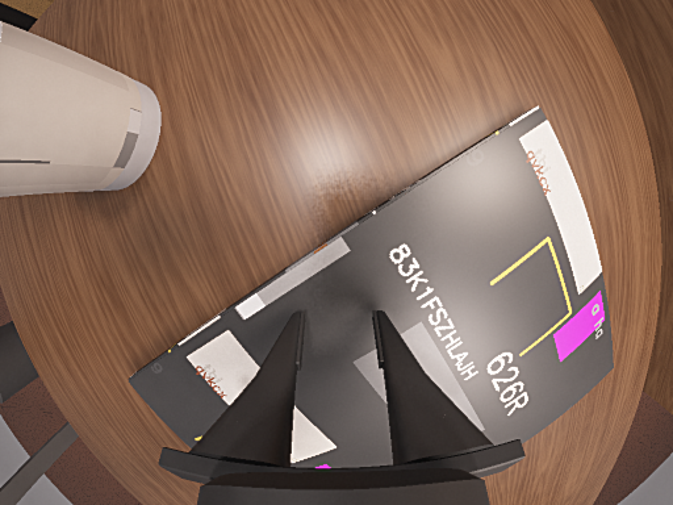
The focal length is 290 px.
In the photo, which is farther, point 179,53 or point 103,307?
point 103,307

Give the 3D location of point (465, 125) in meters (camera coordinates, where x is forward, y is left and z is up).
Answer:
(0.102, -0.053, 0.052)

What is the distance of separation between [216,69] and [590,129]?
18.4cm

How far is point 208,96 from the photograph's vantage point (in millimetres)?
102

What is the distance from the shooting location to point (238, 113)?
103 millimetres

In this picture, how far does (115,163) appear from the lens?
86mm

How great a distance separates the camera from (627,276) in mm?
111

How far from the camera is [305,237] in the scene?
0.368 feet

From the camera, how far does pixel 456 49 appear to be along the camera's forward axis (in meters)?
0.095

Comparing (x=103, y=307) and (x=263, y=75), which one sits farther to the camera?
(x=103, y=307)

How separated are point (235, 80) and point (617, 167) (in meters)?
0.199

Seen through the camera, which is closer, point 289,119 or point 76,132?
point 76,132

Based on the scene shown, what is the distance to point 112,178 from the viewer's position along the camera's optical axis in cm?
9.1

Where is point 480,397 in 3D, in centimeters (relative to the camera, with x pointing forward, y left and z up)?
(11.5, -7.0, -7.0)

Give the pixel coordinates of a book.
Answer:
(451, 291)

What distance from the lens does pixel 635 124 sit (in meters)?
0.093

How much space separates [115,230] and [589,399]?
31.3 centimetres

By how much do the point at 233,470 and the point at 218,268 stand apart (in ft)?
0.270
